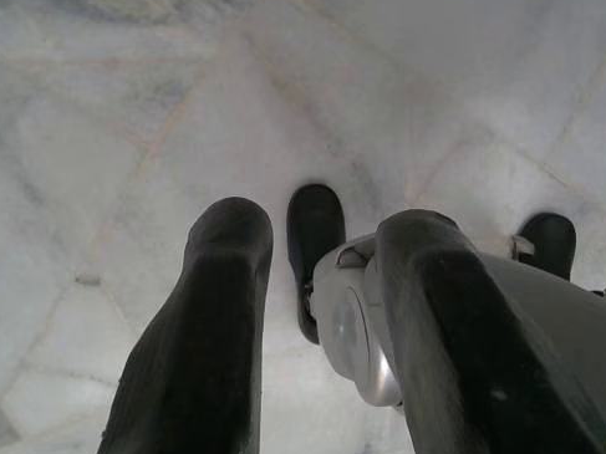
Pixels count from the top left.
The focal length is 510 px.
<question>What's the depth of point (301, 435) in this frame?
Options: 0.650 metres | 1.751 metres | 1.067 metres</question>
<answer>0.650 metres</answer>
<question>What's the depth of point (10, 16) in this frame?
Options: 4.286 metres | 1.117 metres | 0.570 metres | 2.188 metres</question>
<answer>0.570 metres</answer>
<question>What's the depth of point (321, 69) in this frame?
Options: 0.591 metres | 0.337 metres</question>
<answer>0.591 metres</answer>
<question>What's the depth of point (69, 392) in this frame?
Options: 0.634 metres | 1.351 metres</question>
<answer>0.634 metres</answer>
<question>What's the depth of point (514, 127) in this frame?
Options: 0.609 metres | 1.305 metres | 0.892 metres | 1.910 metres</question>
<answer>0.609 metres</answer>
